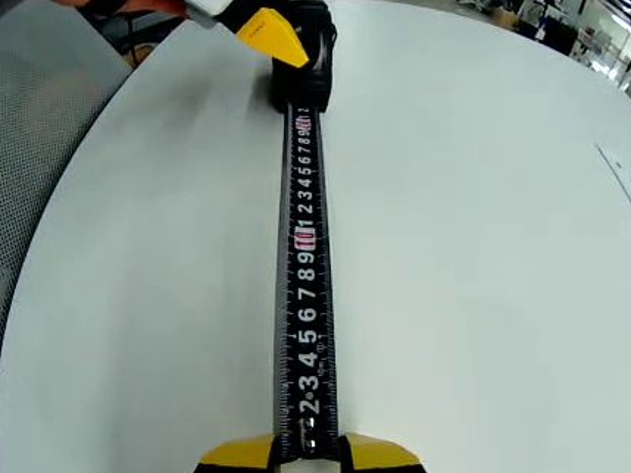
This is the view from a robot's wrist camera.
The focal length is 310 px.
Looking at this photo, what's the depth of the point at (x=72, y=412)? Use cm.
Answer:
11.3 cm
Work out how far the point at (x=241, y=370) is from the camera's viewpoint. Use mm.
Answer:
132 mm
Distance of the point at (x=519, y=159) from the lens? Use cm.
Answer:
22.0 cm
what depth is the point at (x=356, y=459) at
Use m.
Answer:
0.076 m
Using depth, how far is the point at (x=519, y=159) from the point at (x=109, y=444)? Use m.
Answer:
0.347 m
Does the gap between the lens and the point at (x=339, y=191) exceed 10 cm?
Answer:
Yes
